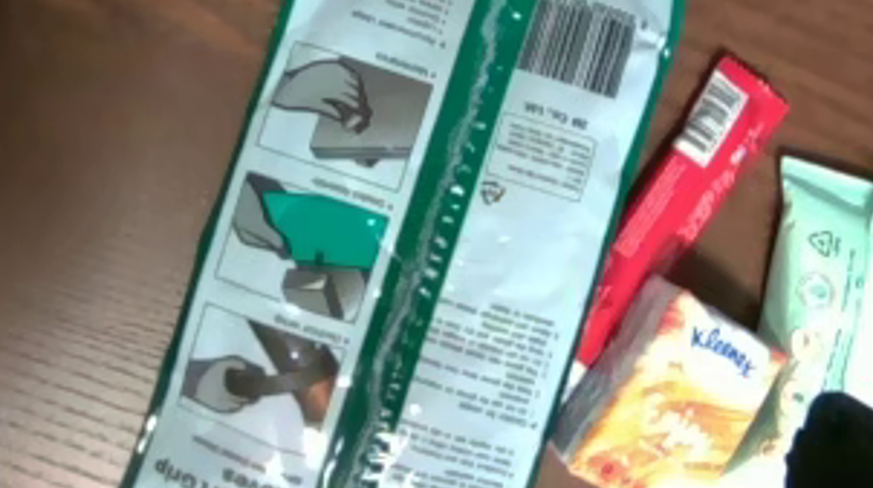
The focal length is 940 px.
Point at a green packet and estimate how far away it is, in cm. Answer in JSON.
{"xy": [478, 27], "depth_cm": 32.6}
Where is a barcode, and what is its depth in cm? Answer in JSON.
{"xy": [582, 36], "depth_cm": 32.8}
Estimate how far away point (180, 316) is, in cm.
32.7
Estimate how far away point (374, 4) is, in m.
0.325
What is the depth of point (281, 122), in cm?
32.2
